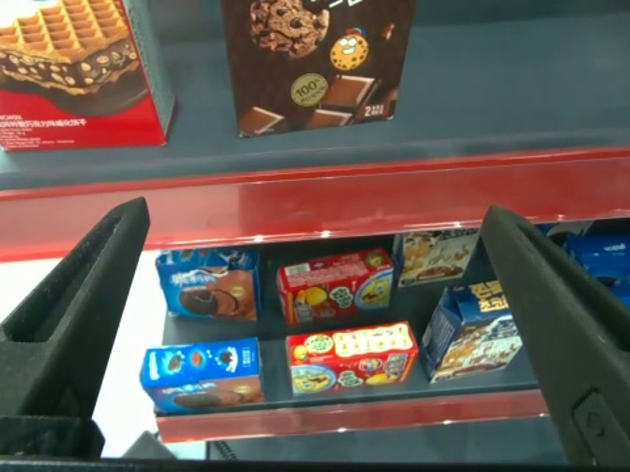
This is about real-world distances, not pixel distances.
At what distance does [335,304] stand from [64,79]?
1.379 feet

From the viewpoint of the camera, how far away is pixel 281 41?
0.644 feet

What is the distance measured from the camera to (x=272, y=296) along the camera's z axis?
0.581 metres

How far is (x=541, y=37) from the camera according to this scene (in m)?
0.313

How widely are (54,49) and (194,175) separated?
0.082 m

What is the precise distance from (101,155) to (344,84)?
130 mm

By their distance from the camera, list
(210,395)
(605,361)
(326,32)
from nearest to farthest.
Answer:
(605,361), (326,32), (210,395)

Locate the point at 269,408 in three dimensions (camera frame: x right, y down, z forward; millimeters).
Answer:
(-52, 196, 481)

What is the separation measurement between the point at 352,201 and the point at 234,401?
33.7cm

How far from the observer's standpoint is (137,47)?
7.31 inches

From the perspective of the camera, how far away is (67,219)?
0.209 metres

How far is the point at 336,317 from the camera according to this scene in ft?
1.858

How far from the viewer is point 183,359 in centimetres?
44.0

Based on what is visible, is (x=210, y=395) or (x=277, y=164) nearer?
(x=277, y=164)

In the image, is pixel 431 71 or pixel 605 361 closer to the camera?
pixel 605 361

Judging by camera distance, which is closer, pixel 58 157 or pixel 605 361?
pixel 605 361

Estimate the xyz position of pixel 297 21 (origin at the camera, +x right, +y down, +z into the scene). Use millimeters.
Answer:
(-8, -96, 192)

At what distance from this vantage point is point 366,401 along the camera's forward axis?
0.491 metres

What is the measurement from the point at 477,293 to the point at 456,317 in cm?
3.4

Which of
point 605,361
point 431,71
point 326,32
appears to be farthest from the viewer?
point 431,71

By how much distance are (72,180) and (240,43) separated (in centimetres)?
10.7

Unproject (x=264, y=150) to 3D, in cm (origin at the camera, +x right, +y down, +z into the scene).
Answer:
(-2.6, -4.4, 22.1)

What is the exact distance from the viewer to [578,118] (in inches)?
9.93
